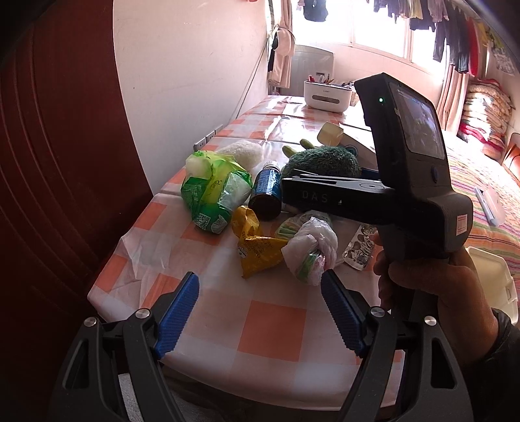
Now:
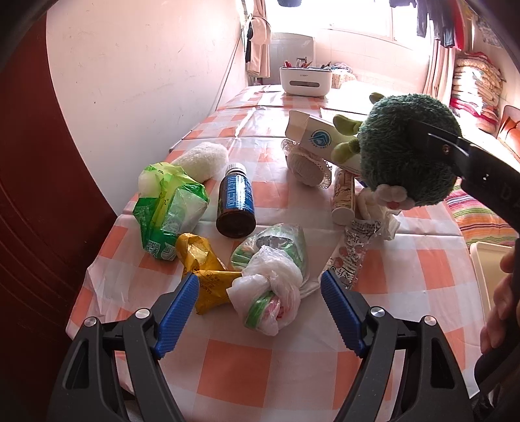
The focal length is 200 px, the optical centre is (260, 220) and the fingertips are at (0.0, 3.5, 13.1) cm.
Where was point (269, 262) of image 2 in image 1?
[318, 227]
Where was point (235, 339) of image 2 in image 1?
[275, 300]
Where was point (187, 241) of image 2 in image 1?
[245, 211]
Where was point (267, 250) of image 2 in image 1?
[315, 220]
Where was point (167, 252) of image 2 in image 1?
[218, 224]
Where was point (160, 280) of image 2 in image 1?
[203, 250]
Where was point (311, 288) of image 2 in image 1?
[337, 262]
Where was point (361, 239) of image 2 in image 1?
[373, 230]
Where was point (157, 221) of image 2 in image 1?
[207, 199]
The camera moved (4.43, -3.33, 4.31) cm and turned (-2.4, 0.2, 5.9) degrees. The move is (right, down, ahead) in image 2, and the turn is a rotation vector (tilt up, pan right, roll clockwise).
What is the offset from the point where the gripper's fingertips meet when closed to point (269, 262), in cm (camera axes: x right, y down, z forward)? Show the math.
Same point in image 1: (318, 227)
Lens distortion: small
Without the rotation = (318, 227) rotated by (2.4, -0.2, -5.9) degrees = (317, 213)
Shift in y = 213 − 262 = -49 px
Pixels from centre = 213 − 220 = -7 px
Depth = (focal length × move down − pixels from centre × move ahead) / shift = (200 × (-3.33) − (-7) × 4.31) / (-49) = (-666 − (-30.17)) / (-49) = -635.83 / (-49) = 13.0 cm
Right of the camera = (x − centre x) × depth / focal length = (269 − 260) × 13.0 / 200 = 0.6 cm
Down from the camera = (y − centre y) × depth / focal length = (262 − 220) × 13.0 / 200 = 2.7 cm
From the fingertips = (right, down, depth) − fingertips = (0.6, 2.7, 13.0) − (0.0, 3.5, 13.1) = (0.6, -0.8, -0.1) cm
If I closed now, would that point be between the fingertips? yes
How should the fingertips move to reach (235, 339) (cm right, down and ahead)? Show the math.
Same point in image 1: (275, 300)
Lens distortion: too large to triangulate
Estimated depth ≈ 15.1 cm
Right of the camera ≈ -2.1 cm
Down from the camera ≈ 10.4 cm
From the fingertips = (right, down, depth) − fingertips = (-2.1, 10.4, 15.1) − (0.0, 3.5, 13.1) = (-2.1, 6.9, 2.0) cm
If I closed now, would that point be between the fingertips? no
